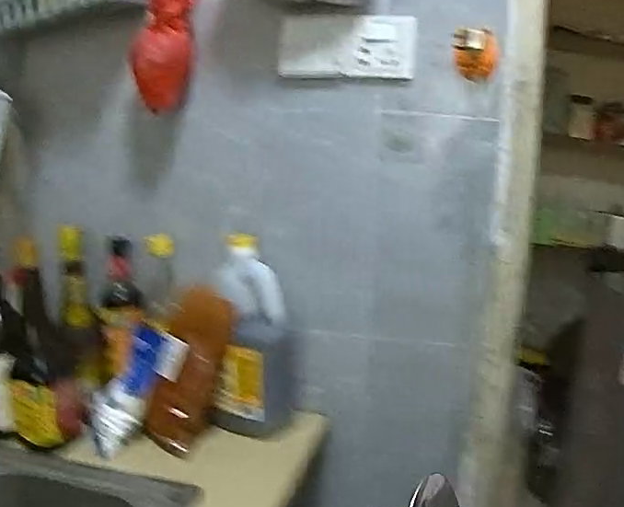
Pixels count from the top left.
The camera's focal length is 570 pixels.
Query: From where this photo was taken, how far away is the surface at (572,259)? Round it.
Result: That's 186 cm.
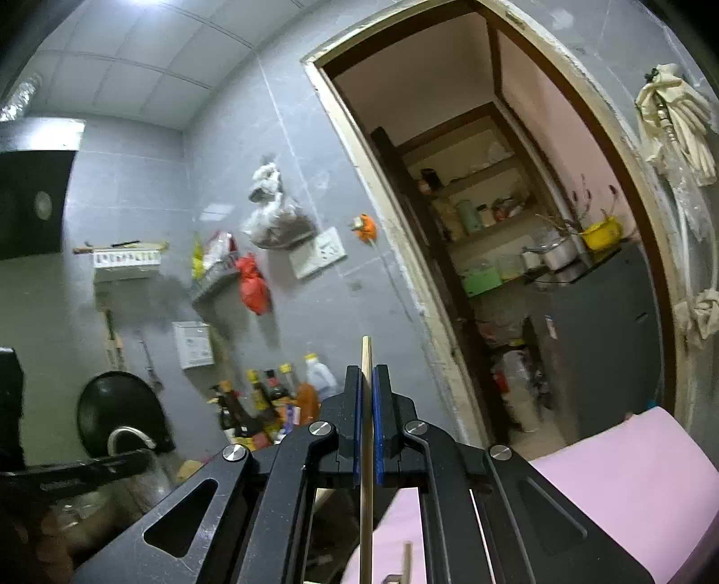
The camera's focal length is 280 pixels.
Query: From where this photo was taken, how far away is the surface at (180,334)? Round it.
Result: That's 78 cm.
